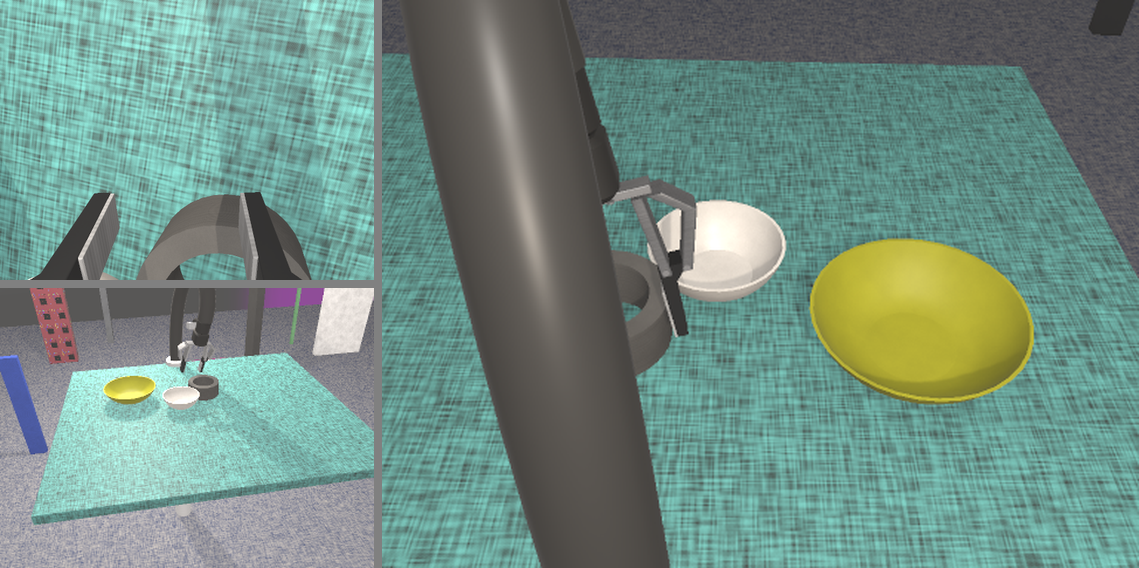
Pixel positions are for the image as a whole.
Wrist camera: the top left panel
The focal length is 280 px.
Input: Estimate the camera's range to the roll of tape at (199,237).
[A] 15.7 centimeters [B] 32.6 centimeters [C] 7.6 centimeters [D] 67.5 centimeters
Output: [A] 15.7 centimeters
Input: In the gripper frame, how far must I translate up or down so I'm aligned with the roll of tape at (199,237)?
[A] 2.5 centimeters down [B] 2.5 centimeters up
Output: [A] 2.5 centimeters down
Input: lateral delta fingertips to the roll of tape at (199,237)
Output: 1.1 centimeters to the right
